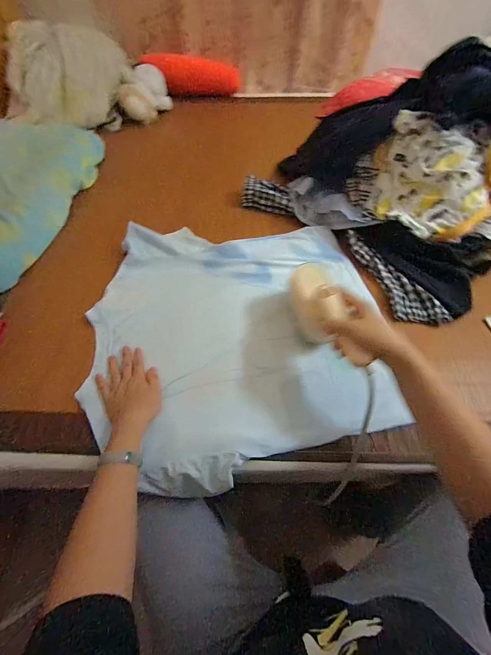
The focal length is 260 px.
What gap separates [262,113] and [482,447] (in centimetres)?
122.5

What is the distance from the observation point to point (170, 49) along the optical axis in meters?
1.044

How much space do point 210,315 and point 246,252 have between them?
0.606 ft

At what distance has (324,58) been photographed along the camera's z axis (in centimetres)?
108.0

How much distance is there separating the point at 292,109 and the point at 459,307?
3.108 ft

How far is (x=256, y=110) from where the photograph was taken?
3.405 feet

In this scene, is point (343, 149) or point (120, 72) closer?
point (343, 149)

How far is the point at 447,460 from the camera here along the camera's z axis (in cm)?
29.8

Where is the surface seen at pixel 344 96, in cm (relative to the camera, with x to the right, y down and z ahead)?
(35.4, -82.3, 93.7)

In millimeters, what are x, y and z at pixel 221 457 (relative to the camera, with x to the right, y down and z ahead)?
(-35, 188, 381)

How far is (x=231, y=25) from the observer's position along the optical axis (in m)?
1.016

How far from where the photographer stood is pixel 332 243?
2.074 ft

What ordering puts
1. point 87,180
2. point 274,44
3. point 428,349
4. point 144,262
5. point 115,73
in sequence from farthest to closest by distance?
point 274,44 → point 115,73 → point 87,180 → point 144,262 → point 428,349

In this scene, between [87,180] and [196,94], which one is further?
[196,94]

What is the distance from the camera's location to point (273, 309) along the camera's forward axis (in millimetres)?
542

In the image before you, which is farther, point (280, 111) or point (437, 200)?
point (280, 111)

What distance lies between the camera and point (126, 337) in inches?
19.89

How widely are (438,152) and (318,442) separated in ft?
1.890

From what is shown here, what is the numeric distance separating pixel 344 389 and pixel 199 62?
136.1 centimetres

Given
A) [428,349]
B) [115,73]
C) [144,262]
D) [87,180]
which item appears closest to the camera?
[428,349]

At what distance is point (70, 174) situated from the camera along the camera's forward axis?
0.747 metres

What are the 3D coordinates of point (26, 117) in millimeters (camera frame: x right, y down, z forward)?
(-697, -666, 834)

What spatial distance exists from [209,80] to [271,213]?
82.9cm
